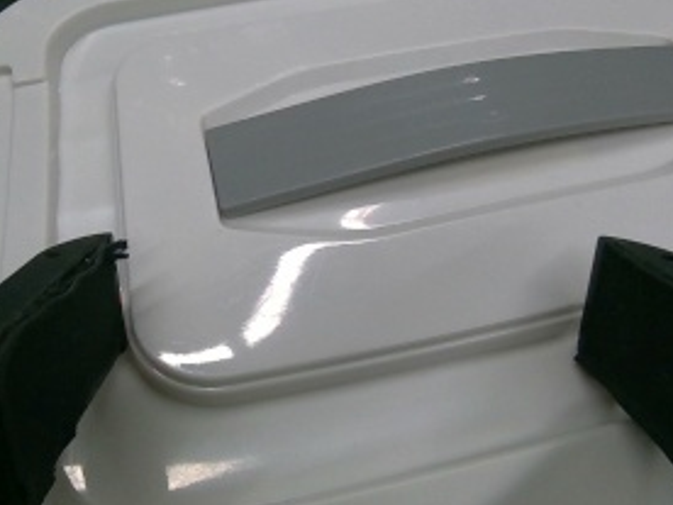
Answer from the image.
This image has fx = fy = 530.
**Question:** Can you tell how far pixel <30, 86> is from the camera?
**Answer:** 16.5 centimeters

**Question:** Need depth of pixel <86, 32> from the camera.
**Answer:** 18.5 centimeters

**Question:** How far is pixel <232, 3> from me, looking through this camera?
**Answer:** 19.6 centimeters

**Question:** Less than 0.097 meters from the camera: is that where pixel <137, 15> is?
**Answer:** No

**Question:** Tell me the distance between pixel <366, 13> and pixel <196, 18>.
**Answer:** 6.3 centimeters

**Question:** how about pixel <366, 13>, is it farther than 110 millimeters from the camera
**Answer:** Yes

